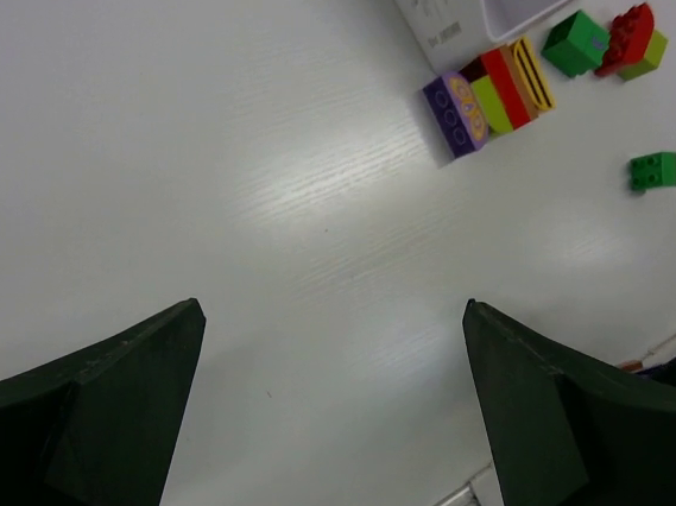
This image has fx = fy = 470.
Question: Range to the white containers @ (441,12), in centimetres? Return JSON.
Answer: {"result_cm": 32.8}

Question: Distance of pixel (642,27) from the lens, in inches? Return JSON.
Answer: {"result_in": 15.8}

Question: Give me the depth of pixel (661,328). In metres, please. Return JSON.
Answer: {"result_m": 0.437}

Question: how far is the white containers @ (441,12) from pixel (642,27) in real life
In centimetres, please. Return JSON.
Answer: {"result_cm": 21.1}

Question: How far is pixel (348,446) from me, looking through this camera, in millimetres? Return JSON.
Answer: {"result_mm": 343}

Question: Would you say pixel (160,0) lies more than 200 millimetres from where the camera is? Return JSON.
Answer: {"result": true}

